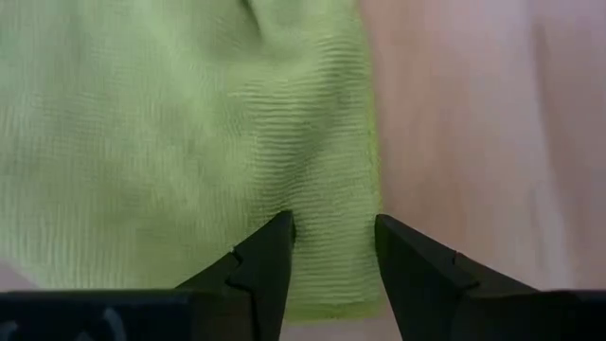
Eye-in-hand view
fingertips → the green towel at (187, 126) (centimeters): 6.3
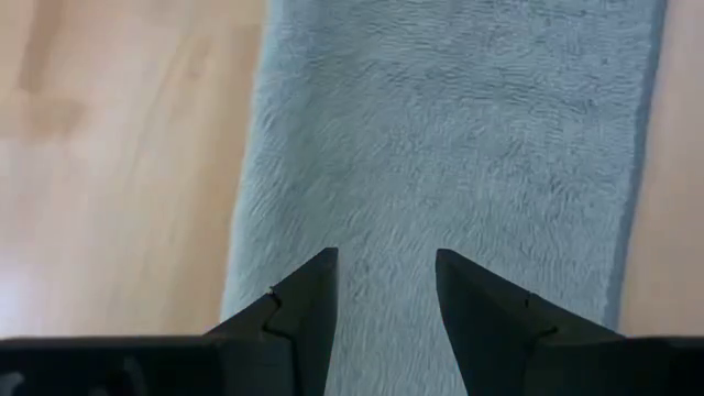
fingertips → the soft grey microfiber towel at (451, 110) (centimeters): 7.0
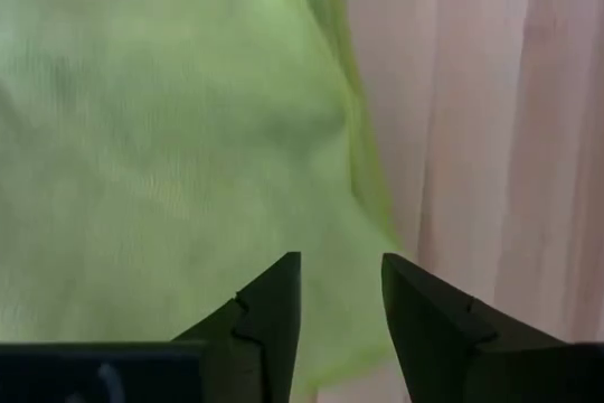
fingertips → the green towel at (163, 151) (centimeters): 7.4
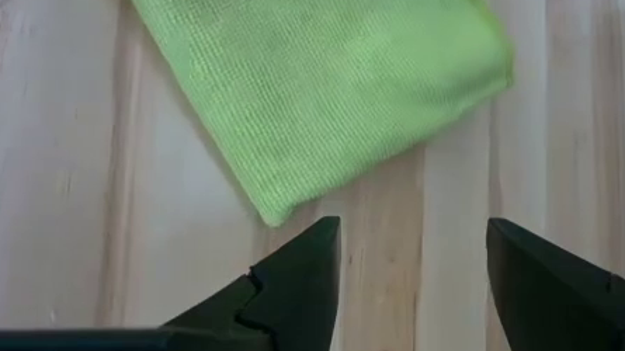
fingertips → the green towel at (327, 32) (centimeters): 12.8
